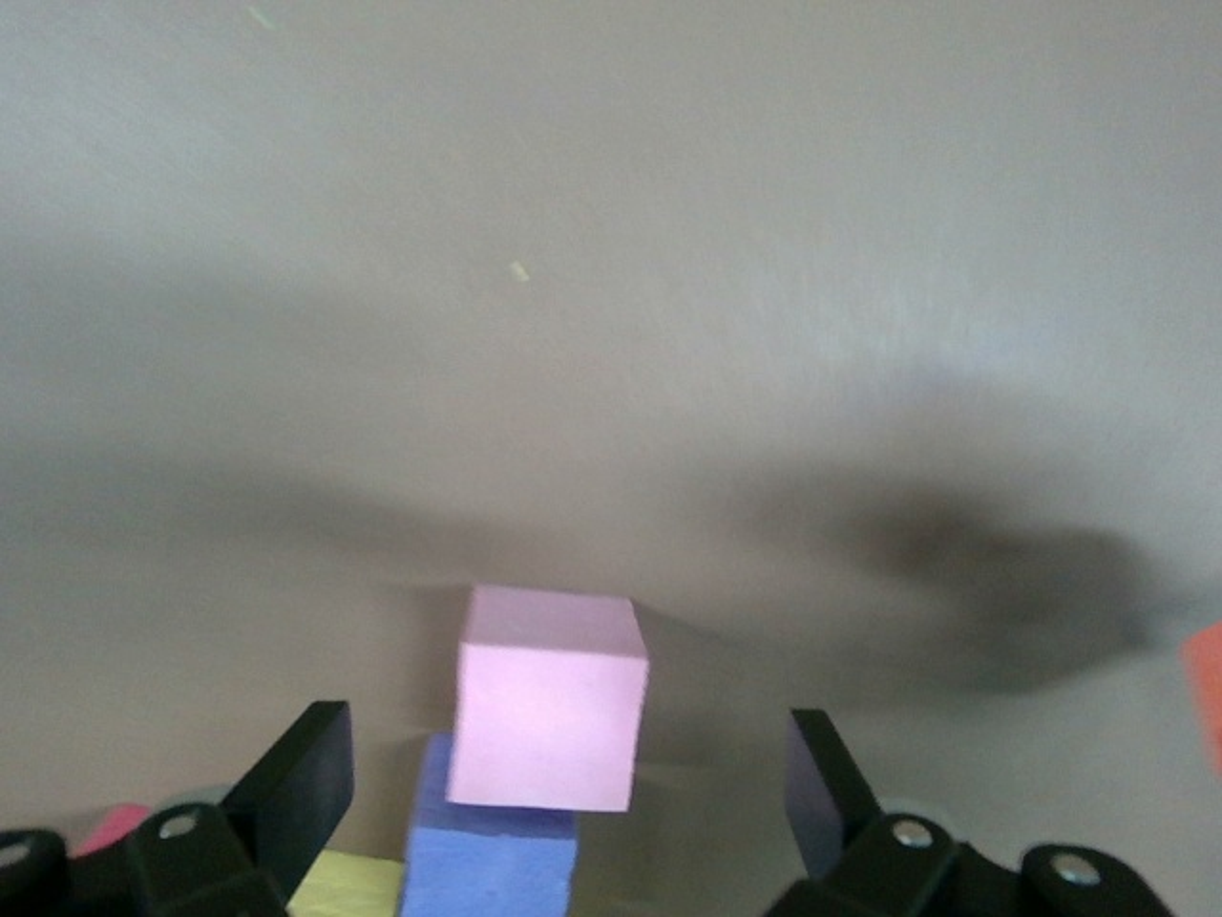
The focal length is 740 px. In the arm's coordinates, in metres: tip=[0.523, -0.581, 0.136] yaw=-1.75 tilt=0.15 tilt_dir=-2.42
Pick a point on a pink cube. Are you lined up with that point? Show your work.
Pink cube: pixel (548, 698)
Spot straight below the gripper: (550, 556)
Gap right in the picture ≈ -0.004 m
Gap up in the picture ≈ -0.029 m
Picture right, in the arm's axes = (cos(yaw), sin(yaw)) = (cos(-1.75), sin(-1.75)) = (-0.178, -0.984)
Picture up, in the arm's axes = (-sin(yaw), cos(yaw)) = (0.984, -0.178)
Move = gap right × picture right + gap up × picture up = -0.004 × (-0.178, -0.984) + (-0.029) × (0.984, -0.178) = (-0.028, 0.009) m
Target = tip + move = (0.523, -0.581) + (-0.028, 0.009) = (0.495, -0.572) m
Length of the move = √((-0.028)² + 0.009²) = 0.029 m
Lined up (within 0.02 m)? 0.029 ≥ 0.02, so no
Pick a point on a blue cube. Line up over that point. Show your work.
Blue cube: pixel (493, 866)
Spot straight below the gripper: (550, 556)
Gap right in the picture ≈ -0.025 m
Gap up in the picture ≈ -0.095 m
Picture right, in the arm's axes = (cos(yaw), sin(yaw)) = (cos(-1.75), sin(-1.75)) = (-0.178, -0.984)
Picture up, in the arm's axes = (-sin(yaw), cos(yaw)) = (0.984, -0.178)
Move = gap right × picture right + gap up × picture up = -0.025 × (-0.178, -0.984) + (-0.095) × (0.984, -0.178) = (-0.089, 0.042) m
Target = tip + move = (0.523, -0.581) + (-0.089, 0.042) = (0.434, -0.539) m
Length of the move = √((-0.089)² + 0.042²) = 0.098 m
Lined up before the move (within 0.02 m)? 0.098 ≥ 0.02, so no
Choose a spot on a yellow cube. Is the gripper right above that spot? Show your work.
Yellow cube: pixel (348, 891)
Spot straight below the gripper: (550, 556)
Gap right in the picture ≈ -0.090 m
Gap up in the picture ≈ -0.137 m
Picture right, in the arm's axes = (cos(yaw), sin(yaw)) = (cos(-1.75), sin(-1.75)) = (-0.178, -0.984)
Picture up, in the arm's axes = (-sin(yaw), cos(yaw)) = (0.984, -0.178)
Move = gap right × picture right + gap up × picture up = -0.090 × (-0.178, -0.984) + (-0.137) × (0.984, -0.178) = (-0.119, 0.113) m
Target = tip + move = (0.523, -0.581) + (-0.119, 0.113) = (0.404, -0.468) m
Length of the move = √((-0.119)² + 0.113²) = 0.164 m
Lined up (within 0.02 m)? 0.164 ≥ 0.02, so no
